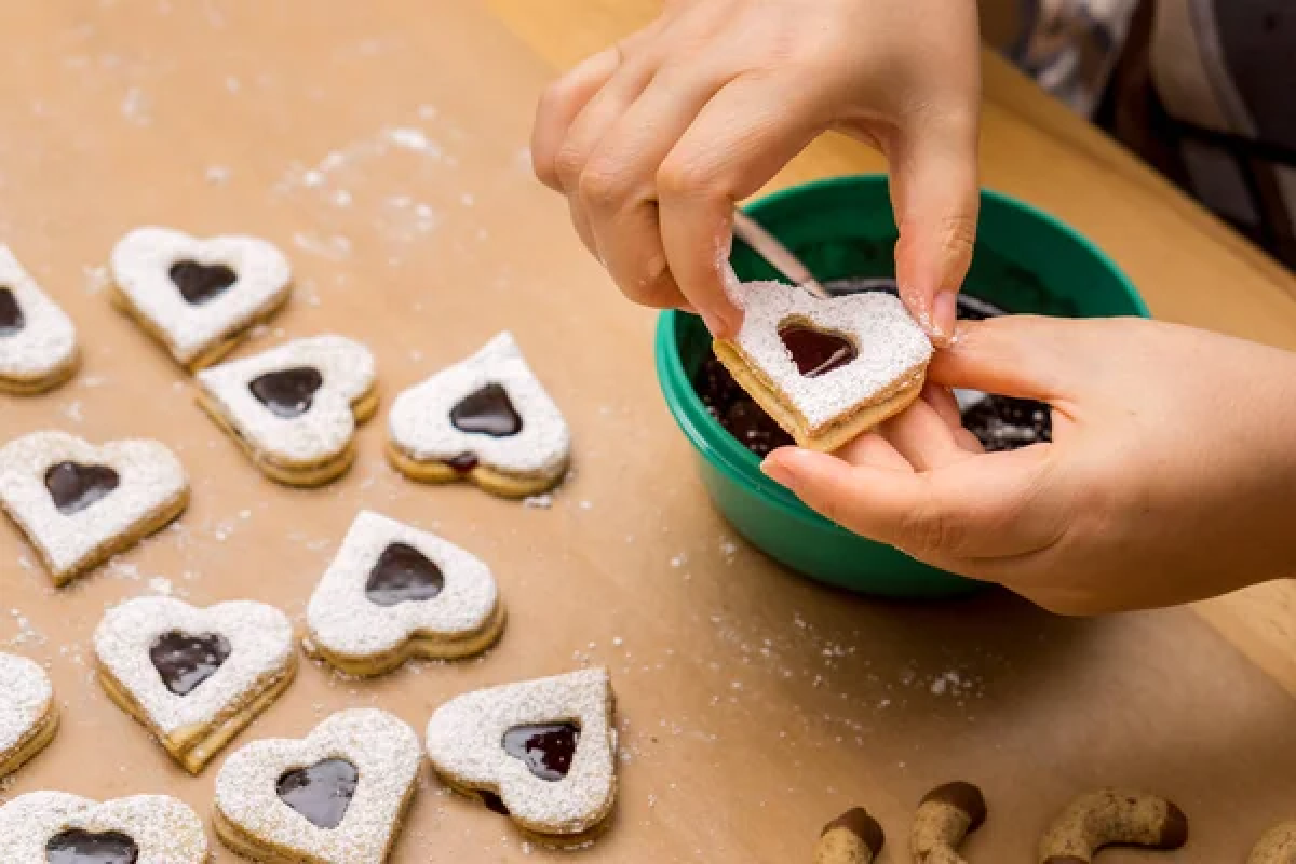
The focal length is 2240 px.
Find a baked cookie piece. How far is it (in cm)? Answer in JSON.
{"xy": [826, 361], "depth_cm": 55.1}
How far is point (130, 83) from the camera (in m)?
0.736
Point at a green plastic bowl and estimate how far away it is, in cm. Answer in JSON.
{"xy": [865, 253], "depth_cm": 65.5}
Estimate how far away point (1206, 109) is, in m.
0.710
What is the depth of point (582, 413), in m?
0.658
